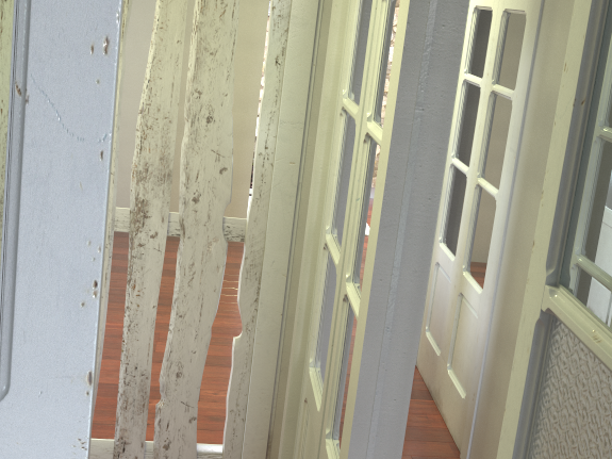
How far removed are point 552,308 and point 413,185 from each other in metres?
0.77

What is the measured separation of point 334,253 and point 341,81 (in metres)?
0.56

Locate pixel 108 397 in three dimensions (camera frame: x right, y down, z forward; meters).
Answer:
(-0.91, 0.77, 4.44)

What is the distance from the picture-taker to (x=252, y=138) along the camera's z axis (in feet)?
23.3

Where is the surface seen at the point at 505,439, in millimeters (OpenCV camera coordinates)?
(277, 291, 1307)

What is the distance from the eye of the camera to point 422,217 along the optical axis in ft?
6.34

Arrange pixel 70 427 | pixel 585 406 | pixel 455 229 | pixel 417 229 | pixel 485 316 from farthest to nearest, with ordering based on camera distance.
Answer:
pixel 455 229, pixel 485 316, pixel 417 229, pixel 585 406, pixel 70 427

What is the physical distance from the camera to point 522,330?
127cm

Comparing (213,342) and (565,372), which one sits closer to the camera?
(565,372)

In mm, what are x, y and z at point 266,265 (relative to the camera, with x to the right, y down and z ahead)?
(-149, 137, 3623)

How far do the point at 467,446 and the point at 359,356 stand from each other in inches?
89.9

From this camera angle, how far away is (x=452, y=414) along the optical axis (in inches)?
174

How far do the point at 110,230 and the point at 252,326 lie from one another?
663 mm

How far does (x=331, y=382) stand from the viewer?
263cm

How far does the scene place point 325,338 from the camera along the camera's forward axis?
3267 mm

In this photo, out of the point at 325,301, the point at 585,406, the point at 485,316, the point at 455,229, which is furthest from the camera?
the point at 455,229

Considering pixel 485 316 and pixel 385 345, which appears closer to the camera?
pixel 385 345

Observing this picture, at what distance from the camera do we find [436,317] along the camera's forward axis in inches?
193

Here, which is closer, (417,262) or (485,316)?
(417,262)

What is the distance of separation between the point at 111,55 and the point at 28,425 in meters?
0.27

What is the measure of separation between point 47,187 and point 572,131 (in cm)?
72

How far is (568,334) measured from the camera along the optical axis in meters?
1.15

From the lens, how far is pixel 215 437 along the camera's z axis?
418 centimetres
